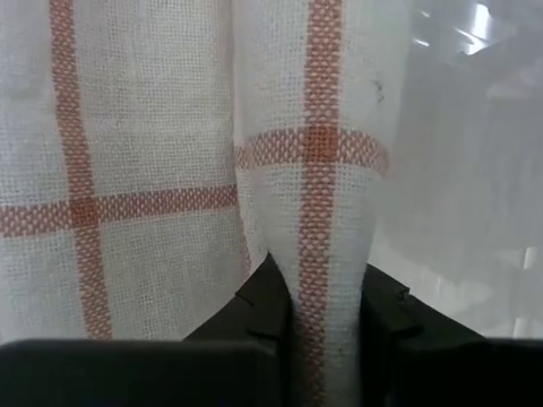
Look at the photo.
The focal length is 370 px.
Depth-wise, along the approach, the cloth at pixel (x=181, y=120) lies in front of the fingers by 15 mm.
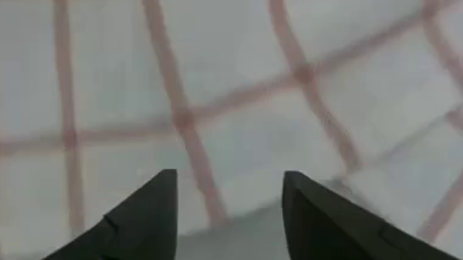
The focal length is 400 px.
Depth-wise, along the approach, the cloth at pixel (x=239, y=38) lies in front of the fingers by 74 mm.
